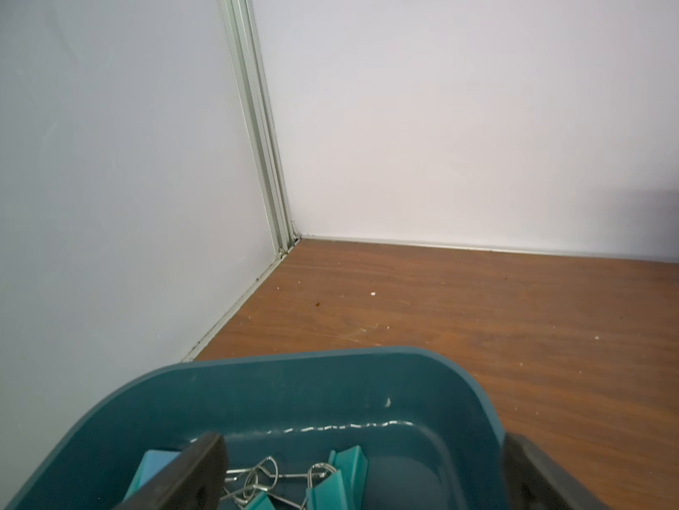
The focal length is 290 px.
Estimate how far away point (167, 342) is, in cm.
31.3
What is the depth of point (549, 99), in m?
0.358
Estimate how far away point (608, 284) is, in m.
0.350
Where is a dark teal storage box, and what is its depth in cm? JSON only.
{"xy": [393, 400], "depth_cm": 21.9}
